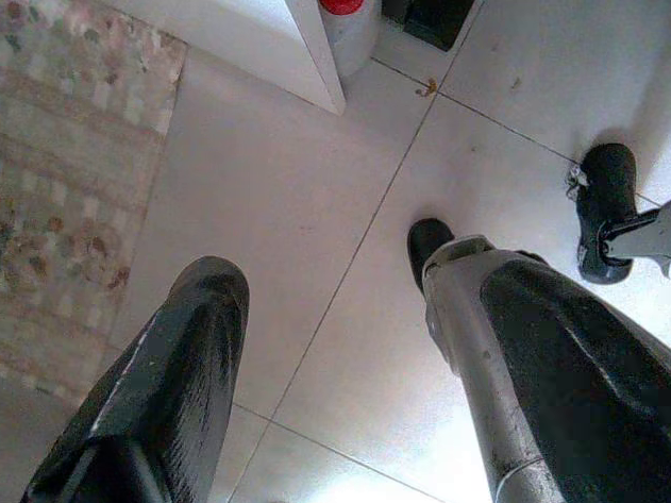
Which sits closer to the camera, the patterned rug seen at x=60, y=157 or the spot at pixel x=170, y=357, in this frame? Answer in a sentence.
Comparing the patterned rug seen at x=60, y=157 with the spot at pixel x=170, y=357, the nearer to the camera is the spot at pixel x=170, y=357.

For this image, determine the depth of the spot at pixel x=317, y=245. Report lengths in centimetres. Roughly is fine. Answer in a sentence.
The spot at pixel x=317, y=245 has a depth from the camera of 65 cm.

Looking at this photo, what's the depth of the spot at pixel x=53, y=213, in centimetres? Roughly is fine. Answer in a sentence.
The spot at pixel x=53, y=213 is at a depth of 68 cm.

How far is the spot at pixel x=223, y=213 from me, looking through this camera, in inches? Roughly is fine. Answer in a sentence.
From the lens, the spot at pixel x=223, y=213 is about 26 in away.

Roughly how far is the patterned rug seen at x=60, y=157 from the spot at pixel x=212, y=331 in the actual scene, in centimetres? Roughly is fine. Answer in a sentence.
The vector from the patterned rug seen at x=60, y=157 to the spot at pixel x=212, y=331 has a length of 74 cm.

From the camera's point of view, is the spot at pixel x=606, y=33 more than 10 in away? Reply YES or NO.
YES

